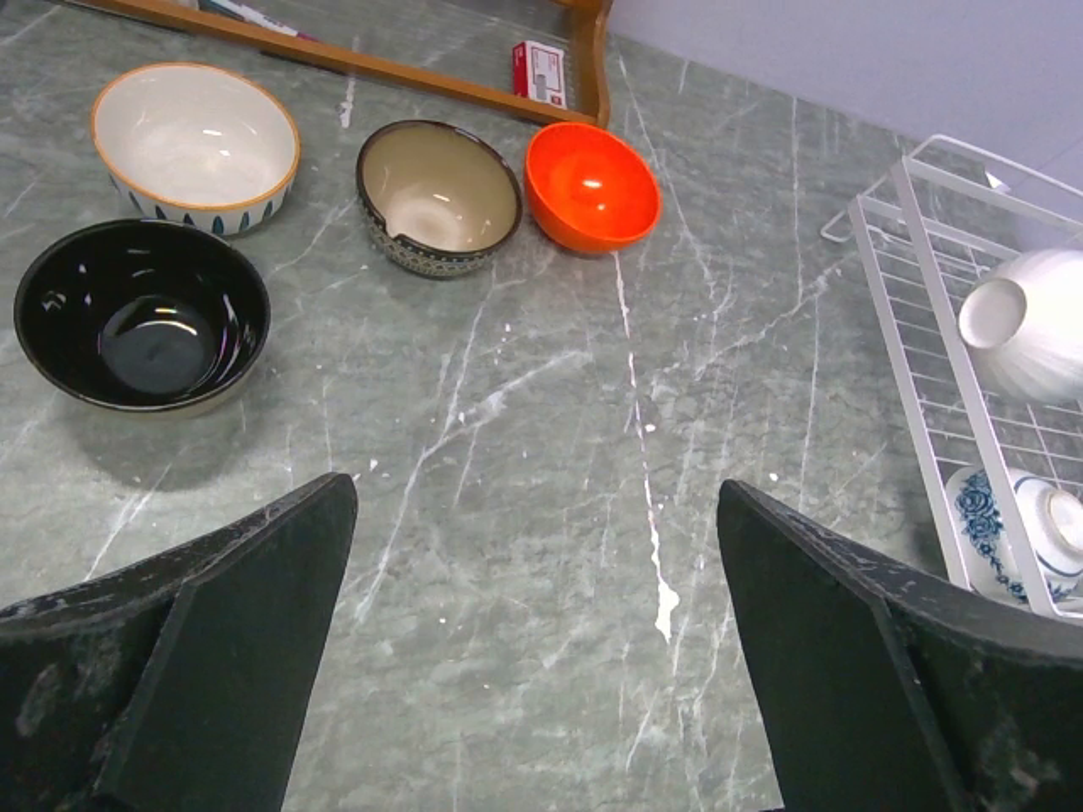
Suppose someone pokes the cream bowl at x=195, y=139 so it slides left in the picture; does it go toward the centre or away from the centre of the frame?
Answer: away from the centre
Suppose the arm on whichever side of the frame is closer handles the black bowl at x=144, y=315. Is that the right-side arm?
Answer: no
